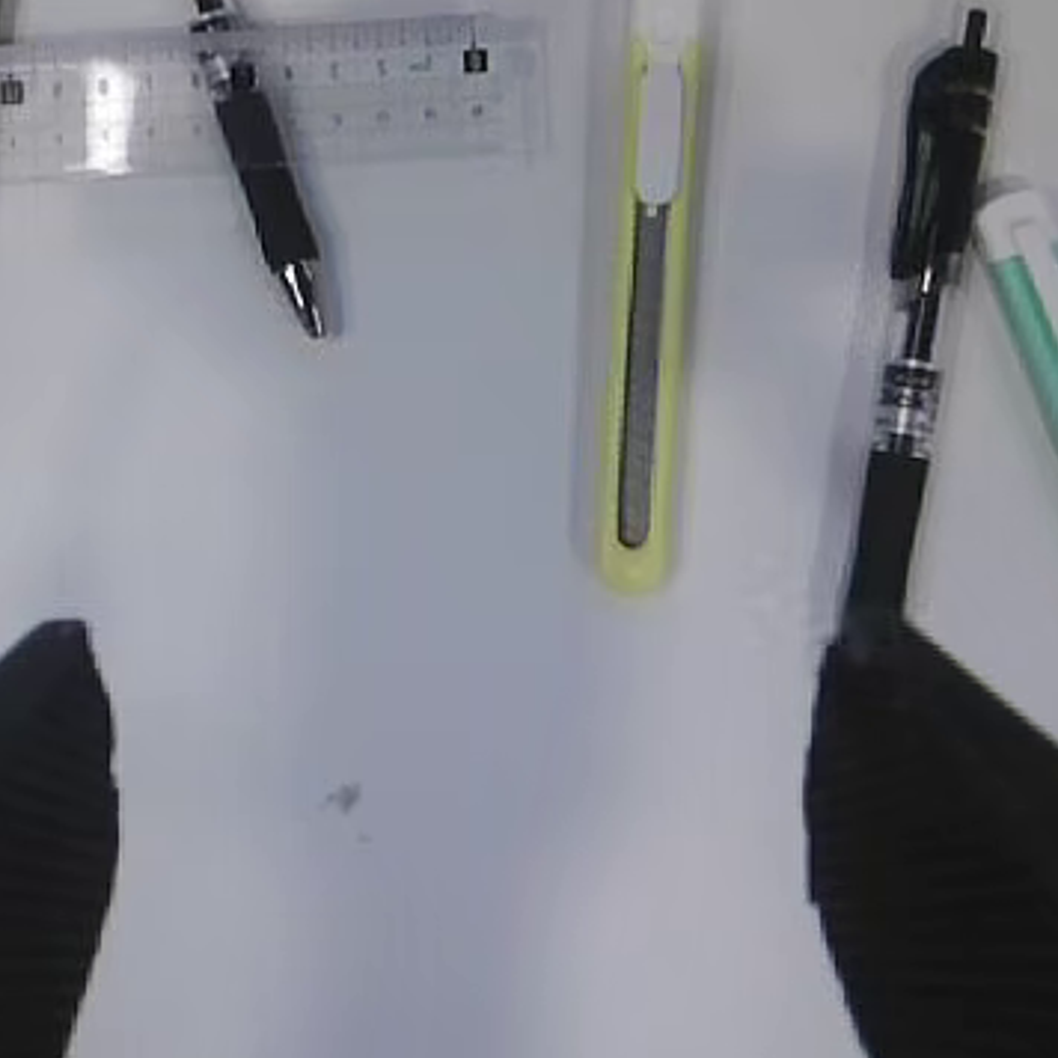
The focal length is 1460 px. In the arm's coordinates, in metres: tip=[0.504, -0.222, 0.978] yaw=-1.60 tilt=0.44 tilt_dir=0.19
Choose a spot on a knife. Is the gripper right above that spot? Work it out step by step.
Knife: at (652, 289)
Spot straight below the gripper: (523, 470)
Gap right in the image ≈ 0.027 m
Gap up in the image ≈ 0.038 m
Image right, in the arm's axes = (cos(yaw), sin(yaw)) = (cos(-1.60), sin(-1.60)) = (-0.029, -1.000)
Image up, in the arm's axes = (-sin(yaw), cos(yaw)) = (1.000, -0.029)
Move = gap right × image right + gap up × image up = 0.027 × (-0.029, -1.000) + 0.038 × (1.000, -0.029) = (0.037, -0.028) m
Goal = tip + move = (0.504, -0.222) + (0.037, -0.028) = (0.541, -0.250) m
Distance to move = √(0.037² + (-0.028)²) = 0.046 m
Lined up (within 0.02 m)? 0.046 ≥ 0.02, so no
